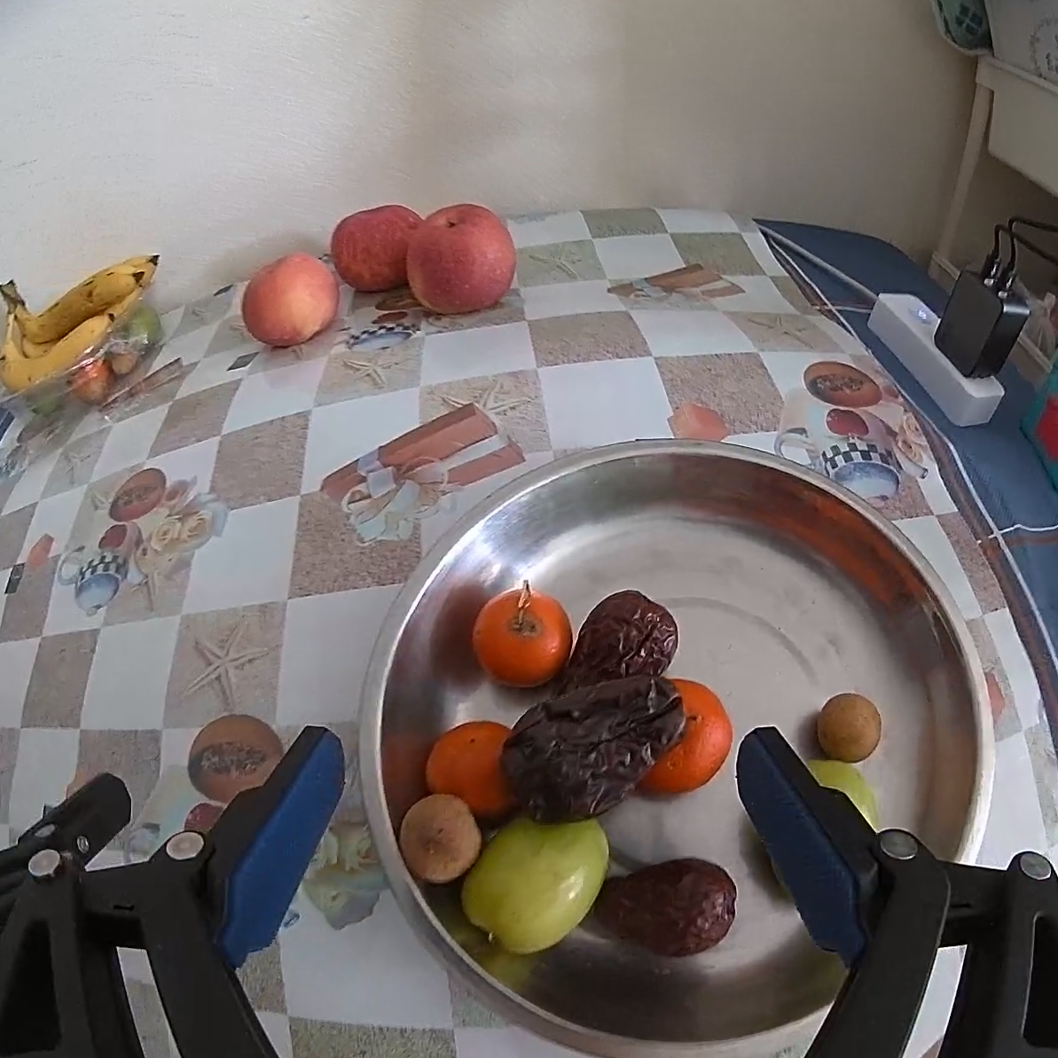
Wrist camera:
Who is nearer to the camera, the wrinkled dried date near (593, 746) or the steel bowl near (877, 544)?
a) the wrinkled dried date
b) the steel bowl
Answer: a) the wrinkled dried date
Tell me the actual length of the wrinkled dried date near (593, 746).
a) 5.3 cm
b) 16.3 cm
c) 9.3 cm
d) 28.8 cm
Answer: a) 5.3 cm
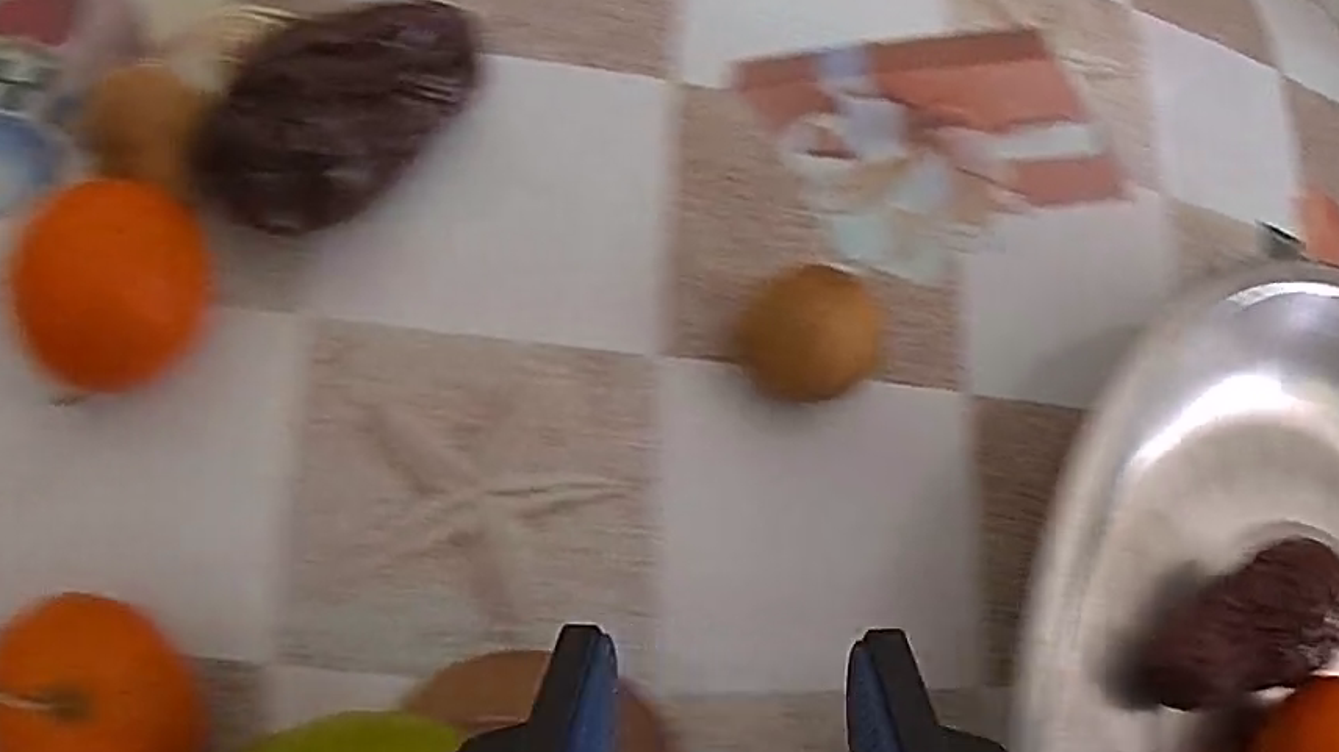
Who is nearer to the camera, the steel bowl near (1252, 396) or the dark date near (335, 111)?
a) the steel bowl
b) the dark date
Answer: b) the dark date
